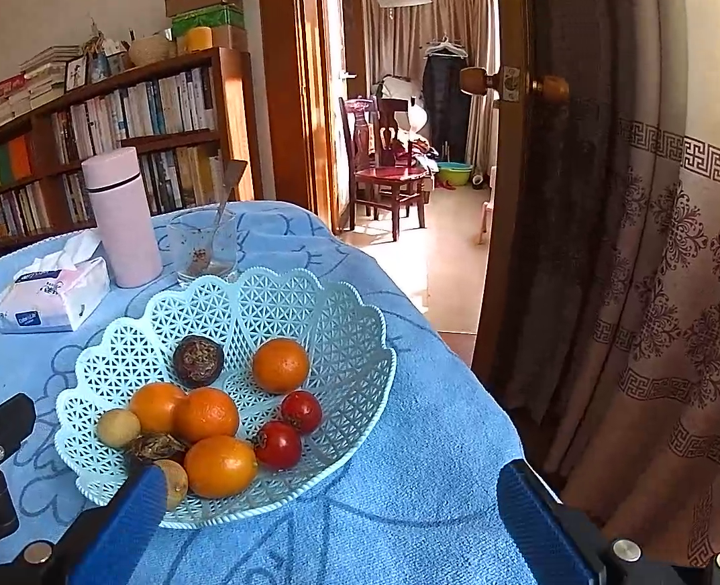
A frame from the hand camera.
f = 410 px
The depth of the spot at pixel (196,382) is 276 millimetres.
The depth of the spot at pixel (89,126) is 1183 millimetres.
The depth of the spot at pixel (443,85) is 4152 millimetres.
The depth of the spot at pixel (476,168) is 4381 millimetres.
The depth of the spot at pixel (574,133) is 811 millimetres.
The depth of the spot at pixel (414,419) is 233 millimetres.
